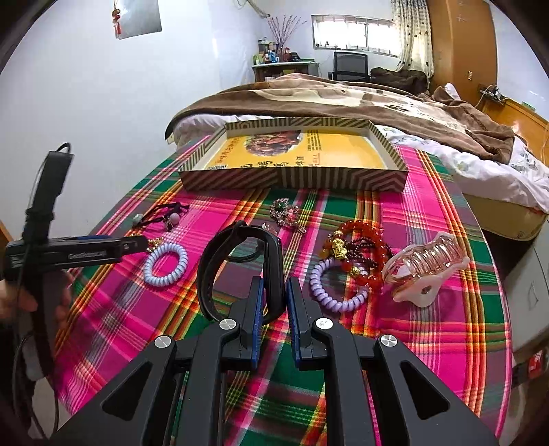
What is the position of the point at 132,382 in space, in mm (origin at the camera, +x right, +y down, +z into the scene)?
(-44, 48, 42)

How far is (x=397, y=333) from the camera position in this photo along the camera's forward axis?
0.131 m

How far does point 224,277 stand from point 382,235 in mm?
167

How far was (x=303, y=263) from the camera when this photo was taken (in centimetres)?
19.2

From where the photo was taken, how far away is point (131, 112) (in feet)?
3.353

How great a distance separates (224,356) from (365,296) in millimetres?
130

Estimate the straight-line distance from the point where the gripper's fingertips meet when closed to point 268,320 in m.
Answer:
0.022

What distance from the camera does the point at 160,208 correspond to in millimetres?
280

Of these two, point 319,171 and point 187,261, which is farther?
point 319,171

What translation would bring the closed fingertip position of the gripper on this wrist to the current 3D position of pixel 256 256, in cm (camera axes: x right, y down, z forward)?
(-1.7, -1.1, 7.5)

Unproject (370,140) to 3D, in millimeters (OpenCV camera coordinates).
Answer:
(204, -188, 379)

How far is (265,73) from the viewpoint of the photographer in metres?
2.188

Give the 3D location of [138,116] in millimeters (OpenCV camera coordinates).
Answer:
(-930, -792, 1086)

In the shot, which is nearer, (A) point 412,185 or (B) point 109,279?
(B) point 109,279

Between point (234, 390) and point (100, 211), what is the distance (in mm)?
1432

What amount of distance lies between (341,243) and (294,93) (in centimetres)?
99.7

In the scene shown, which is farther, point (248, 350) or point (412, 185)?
point (412, 185)

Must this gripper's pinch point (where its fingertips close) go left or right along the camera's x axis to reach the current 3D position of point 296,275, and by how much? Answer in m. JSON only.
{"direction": "right", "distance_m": 0.020}

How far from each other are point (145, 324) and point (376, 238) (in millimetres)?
234

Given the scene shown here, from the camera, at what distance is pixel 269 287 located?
116mm

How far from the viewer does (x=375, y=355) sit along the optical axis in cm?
6.0

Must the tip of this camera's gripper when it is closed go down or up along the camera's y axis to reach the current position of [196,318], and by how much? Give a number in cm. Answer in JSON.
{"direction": "down", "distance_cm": 3.9}

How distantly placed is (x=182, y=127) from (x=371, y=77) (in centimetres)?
230.5

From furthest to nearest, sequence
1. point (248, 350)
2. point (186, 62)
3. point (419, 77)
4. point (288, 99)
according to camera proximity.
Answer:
point (419, 77) > point (186, 62) > point (288, 99) > point (248, 350)

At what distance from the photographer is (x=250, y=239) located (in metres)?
0.220

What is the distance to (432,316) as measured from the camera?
0.132 meters

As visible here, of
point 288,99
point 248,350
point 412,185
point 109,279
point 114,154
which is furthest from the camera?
point 114,154
